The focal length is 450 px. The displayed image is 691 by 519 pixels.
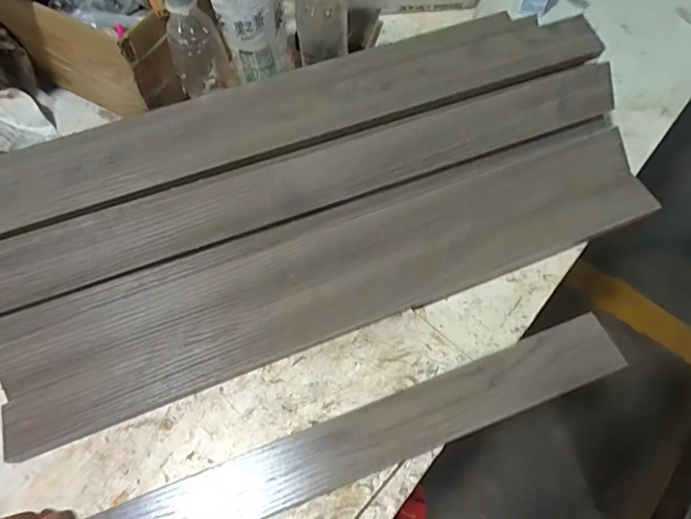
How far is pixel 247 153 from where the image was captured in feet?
1.381

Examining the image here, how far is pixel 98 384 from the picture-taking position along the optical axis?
1.278 ft

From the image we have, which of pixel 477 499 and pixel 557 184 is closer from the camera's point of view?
pixel 557 184

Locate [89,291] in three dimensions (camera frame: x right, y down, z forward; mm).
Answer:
(-239, 30, 401)

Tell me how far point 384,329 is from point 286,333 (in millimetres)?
94

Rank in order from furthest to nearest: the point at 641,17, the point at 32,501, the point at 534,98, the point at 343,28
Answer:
the point at 641,17 > the point at 343,28 > the point at 534,98 > the point at 32,501

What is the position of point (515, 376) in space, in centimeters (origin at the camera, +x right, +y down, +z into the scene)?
(14.5, 10.1, 39.7)

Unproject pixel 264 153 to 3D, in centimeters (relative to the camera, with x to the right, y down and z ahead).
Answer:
(-7.8, -10.1, 42.1)

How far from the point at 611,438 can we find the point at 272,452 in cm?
120.2

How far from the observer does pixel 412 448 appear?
37.0cm

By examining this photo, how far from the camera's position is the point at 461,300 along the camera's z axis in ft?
1.507

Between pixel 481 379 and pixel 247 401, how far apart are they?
207 mm

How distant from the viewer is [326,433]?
0.376 meters

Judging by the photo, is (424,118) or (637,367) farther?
(637,367)

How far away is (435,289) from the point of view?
43.2 cm

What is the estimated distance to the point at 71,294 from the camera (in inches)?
15.65

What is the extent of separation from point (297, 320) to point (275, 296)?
31 millimetres

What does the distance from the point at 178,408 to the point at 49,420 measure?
0.112m

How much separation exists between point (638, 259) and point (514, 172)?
50.25 inches

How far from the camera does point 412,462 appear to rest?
0.393 m

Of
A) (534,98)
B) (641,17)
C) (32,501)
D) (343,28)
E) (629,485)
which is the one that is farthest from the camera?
(629,485)

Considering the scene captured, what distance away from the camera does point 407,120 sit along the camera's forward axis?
445 millimetres
